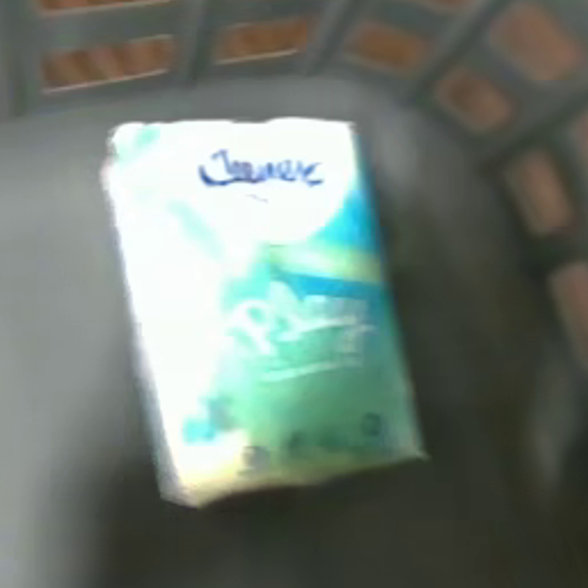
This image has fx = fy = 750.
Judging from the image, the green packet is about 7.4 cm long.
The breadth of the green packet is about 5.2 cm.
